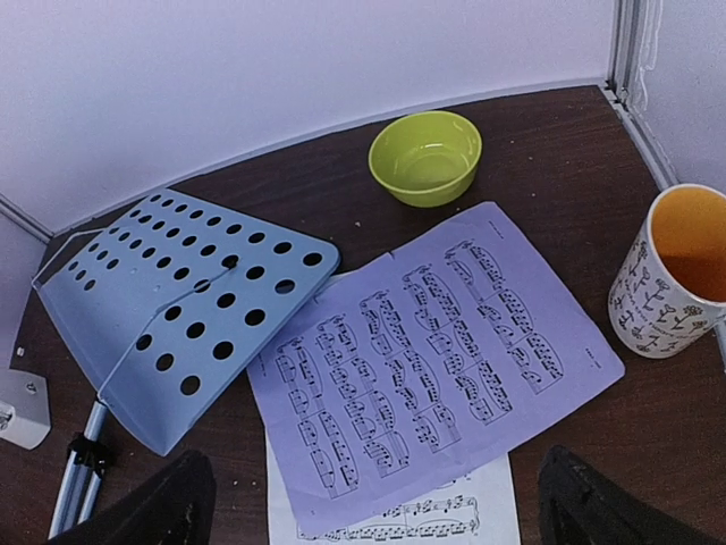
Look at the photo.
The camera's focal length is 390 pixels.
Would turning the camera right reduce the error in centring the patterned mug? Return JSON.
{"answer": "yes"}
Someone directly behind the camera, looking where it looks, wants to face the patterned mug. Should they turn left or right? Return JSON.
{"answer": "right"}
